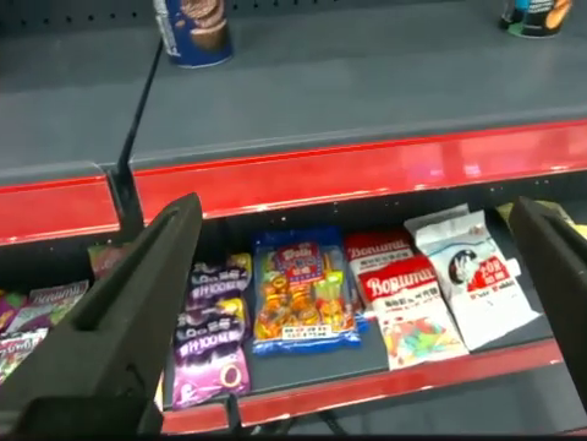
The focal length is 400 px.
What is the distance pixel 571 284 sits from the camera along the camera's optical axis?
0.088 meters

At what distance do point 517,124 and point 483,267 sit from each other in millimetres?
412

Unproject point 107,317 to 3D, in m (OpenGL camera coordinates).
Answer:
(-0.038, -0.020, -0.084)

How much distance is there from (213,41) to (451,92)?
22.7cm

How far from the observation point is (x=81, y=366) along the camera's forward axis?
0.072m

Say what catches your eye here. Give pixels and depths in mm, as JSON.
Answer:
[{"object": "shelf", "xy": [427, 153], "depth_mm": 288}]

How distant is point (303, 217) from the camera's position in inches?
29.29

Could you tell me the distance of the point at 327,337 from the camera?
0.592 meters

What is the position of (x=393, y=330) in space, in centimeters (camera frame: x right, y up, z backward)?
(15.5, -17.0, -60.1)

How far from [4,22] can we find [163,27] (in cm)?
25.8

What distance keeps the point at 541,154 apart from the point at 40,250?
81.8cm

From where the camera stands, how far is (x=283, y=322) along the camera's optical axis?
61.4cm

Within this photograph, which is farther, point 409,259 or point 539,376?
point 539,376

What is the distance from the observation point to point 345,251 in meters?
0.730

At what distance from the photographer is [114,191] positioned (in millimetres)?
295

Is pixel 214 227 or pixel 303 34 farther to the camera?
pixel 214 227

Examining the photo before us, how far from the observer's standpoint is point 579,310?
85 mm

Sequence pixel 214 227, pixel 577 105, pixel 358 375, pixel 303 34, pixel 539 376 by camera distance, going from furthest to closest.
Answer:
pixel 539 376
pixel 214 227
pixel 358 375
pixel 303 34
pixel 577 105
